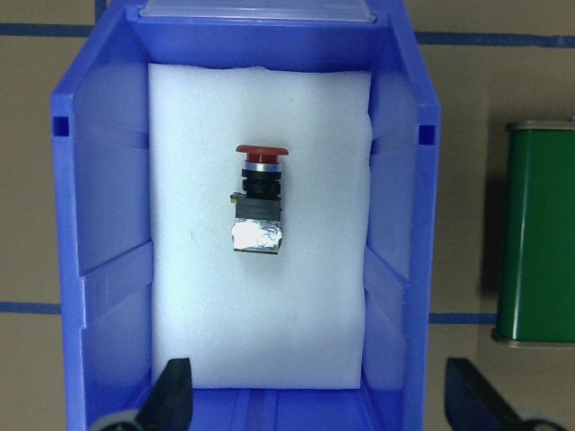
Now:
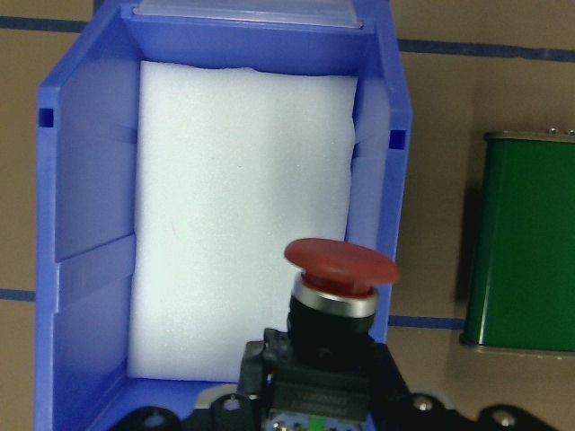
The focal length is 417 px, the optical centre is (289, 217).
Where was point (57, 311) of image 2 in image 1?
[85, 326]
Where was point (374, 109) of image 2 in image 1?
[395, 104]
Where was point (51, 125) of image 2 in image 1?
[67, 134]
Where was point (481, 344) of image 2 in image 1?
[515, 339]
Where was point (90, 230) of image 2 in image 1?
[110, 240]
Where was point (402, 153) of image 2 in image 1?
[433, 148]
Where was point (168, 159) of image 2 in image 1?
[182, 164]
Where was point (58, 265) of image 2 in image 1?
[83, 278]
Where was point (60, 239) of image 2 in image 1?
[82, 252]
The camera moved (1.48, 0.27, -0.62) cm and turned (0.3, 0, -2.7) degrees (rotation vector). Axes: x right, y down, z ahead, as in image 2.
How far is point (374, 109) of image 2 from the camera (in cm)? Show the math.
Same point in image 1: (395, 104)
Lens distortion: small
Corrected for the turn = (395, 104) rotated by (-0.3, 0, 2.7) degrees = (400, 111)
Disparity in x = 400 − 374 = 26 px
Pixels from centre = 400 − 289 = 111 px
Depth = (focal length × move right − pixels from centre × move ahead) ÷ disparity = (417 × 1.48 − 111 × (-0.62)) ÷ 26 = (617.16 − (-68.82)) ÷ 26 = 685.98 ÷ 26 = 26.4 cm
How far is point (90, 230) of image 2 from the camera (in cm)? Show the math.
Same point in image 1: (110, 240)
Lens distortion: small
Corrected for the turn = (110, 240) rotated by (-0.3, 0, 2.7) degrees = (109, 234)
Disparity in x = 109 − 90 = 19 px
Pixels from centre = 109 − 289 = -180 px
Depth = (focal length × move right − pixels from centre × move ahead) ÷ disparity = (417 × 1.48 − (-180) × (-0.62)) ÷ 19 = (617.16 − 111.6) ÷ 19 = 505.56 ÷ 19 = 26.6 cm
